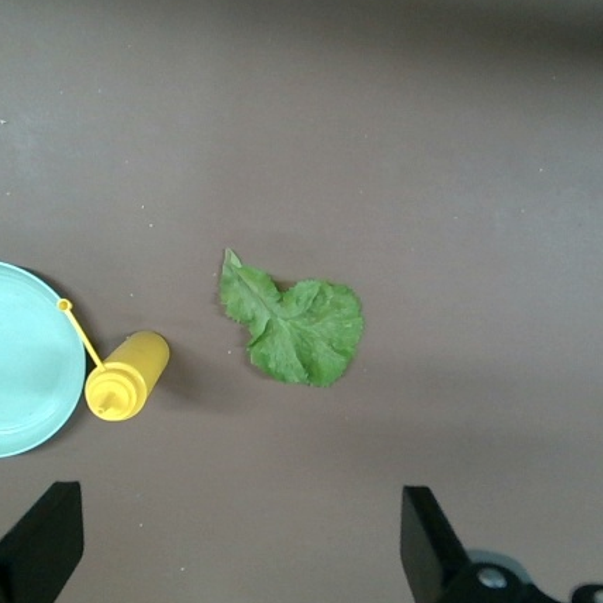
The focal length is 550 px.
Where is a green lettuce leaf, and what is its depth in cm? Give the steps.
Position in the image: (305, 326)
Edges: (225, 306), (355, 346)
Apparent size = √((355 − 225)² + (346 − 306)²) = 136 px
True size ≈ 14.2 cm
Distance = focal length × true size ÷ apparent size = 550 × 14.2 ÷ 136 = 57.4 cm
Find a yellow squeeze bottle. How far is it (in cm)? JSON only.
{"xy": [120, 382], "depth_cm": 41.1}
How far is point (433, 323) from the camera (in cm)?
57.6
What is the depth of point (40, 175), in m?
0.54
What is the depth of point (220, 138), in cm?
54.1
